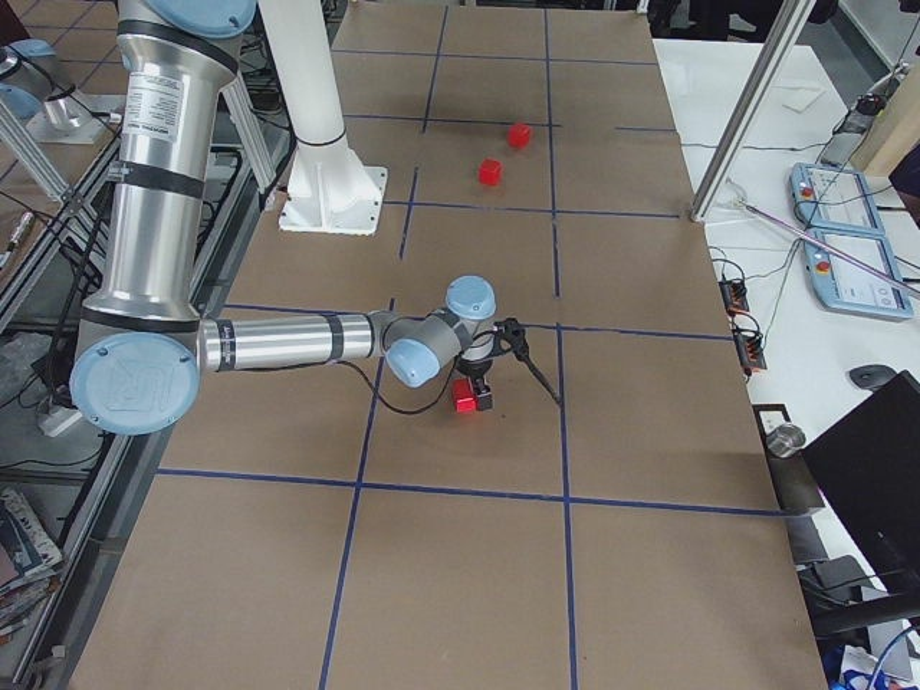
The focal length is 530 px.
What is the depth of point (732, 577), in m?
0.927
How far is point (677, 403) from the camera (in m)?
1.124
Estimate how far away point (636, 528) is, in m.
0.978
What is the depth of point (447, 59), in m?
1.940
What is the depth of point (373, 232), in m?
1.411
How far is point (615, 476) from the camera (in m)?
1.033
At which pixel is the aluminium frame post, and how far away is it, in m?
(789, 22), 1.018 m
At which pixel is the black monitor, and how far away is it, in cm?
(867, 466), 85.8 cm
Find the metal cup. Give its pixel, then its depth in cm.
(785, 440), 108.5 cm
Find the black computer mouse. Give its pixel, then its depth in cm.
(871, 377), 125.8 cm
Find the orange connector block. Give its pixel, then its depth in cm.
(733, 289), 138.7 cm
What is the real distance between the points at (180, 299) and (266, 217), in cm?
92.3
